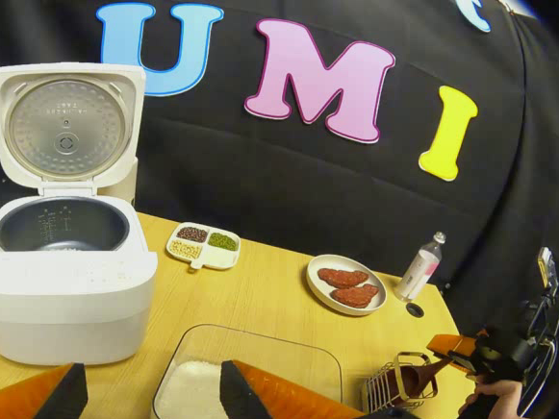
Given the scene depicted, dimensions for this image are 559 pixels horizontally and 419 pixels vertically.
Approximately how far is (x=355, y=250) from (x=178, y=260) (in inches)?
19.75

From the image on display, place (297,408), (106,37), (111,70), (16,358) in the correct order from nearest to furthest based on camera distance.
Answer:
(297,408)
(16,358)
(111,70)
(106,37)

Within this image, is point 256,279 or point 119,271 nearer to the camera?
point 119,271

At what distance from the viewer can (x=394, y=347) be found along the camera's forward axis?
22.16 inches

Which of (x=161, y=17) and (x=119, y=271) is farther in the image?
(x=161, y=17)

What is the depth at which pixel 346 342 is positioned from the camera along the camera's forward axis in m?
0.538

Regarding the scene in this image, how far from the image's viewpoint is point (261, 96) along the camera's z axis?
2.285 feet

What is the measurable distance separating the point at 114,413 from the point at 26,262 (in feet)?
0.795

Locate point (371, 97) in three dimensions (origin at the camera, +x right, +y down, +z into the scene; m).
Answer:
(0.255, -0.301, 0.697)

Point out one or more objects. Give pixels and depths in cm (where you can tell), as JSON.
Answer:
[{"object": "wire chopstick holder", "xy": [392, 384]}, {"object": "white rice cooker", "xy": [57, 291], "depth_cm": 21.3}]

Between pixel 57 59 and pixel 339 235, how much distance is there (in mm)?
946

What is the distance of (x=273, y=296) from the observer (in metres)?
0.595

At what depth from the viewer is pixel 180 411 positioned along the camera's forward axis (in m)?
0.285

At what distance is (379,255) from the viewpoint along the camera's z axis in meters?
0.871

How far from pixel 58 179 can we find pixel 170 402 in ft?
1.431

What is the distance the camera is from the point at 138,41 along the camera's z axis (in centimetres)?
61.2

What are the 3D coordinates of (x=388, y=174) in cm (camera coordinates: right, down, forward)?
(29.8, -10.4, 78.1)

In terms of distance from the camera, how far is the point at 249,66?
0.668m
